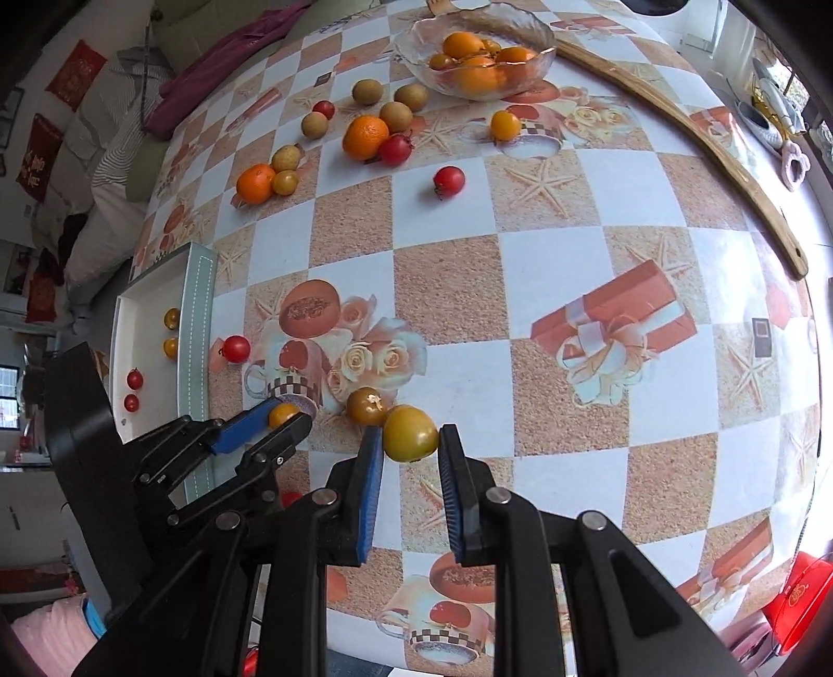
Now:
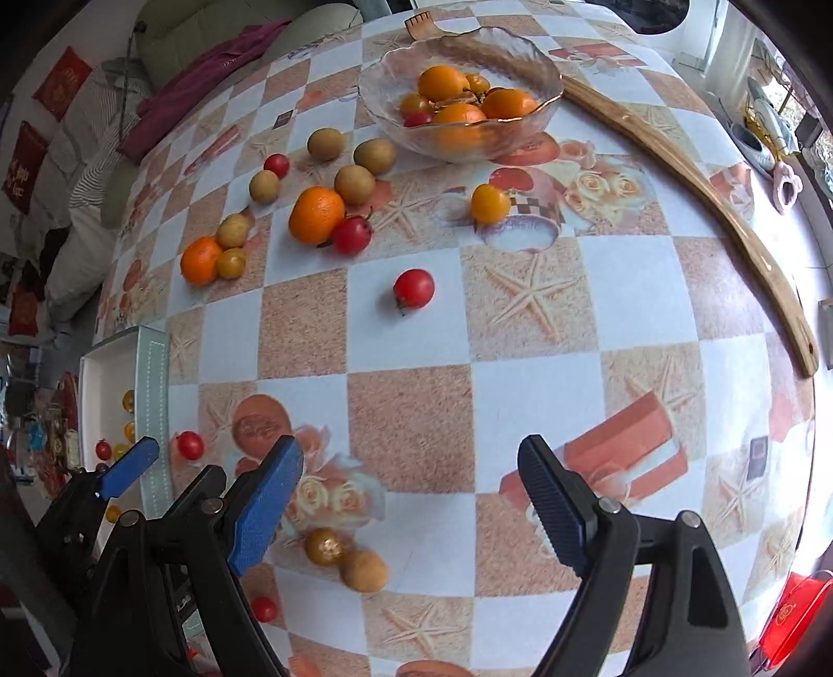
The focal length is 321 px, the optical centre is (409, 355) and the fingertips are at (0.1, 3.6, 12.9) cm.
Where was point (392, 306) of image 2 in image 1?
[431, 195]
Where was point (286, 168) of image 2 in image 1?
[332, 112]
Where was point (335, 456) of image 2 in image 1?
[380, 320]
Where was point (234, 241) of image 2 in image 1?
[287, 165]
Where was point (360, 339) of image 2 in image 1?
[403, 224]
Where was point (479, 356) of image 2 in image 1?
[504, 228]
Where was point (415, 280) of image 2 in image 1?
[450, 174]
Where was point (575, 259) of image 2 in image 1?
[575, 163]
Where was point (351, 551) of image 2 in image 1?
[393, 409]
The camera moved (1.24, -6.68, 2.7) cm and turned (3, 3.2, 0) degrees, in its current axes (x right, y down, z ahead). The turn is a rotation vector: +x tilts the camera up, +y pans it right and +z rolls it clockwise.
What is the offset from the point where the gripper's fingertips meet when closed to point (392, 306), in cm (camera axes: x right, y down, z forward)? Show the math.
In image 1: (431, 195)
Lens distortion: too large to triangulate
Depth by eye ≈ 17.1 cm
Right of the camera = (x - centre x) × depth / focal length = (392 - 409) × 17.1 / 321 = -0.9 cm
Down from the camera = (y - centre y) × depth / focal length = (306 - 355) × 17.1 / 321 = -2.6 cm
Offset = (right, down, depth) - fingertips = (-0.9, -2.6, 17.1) - (0.1, 3.6, 12.9) = (-1.0, -6.2, 4.2) cm
Between the fingers? no
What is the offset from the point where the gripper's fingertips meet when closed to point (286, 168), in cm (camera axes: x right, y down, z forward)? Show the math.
In image 1: (332, 112)
Lens distortion: too large to triangulate
Depth by eye ≈ 20.8 cm
Right of the camera ≈ -9.7 cm
Down from the camera ≈ -14.7 cm
Offset = (right, down, depth) - fingertips = (-9.7, -14.7, 20.8) - (0.1, 3.6, 12.9) = (-9.8, -18.3, 7.9) cm
Between the fingers? no
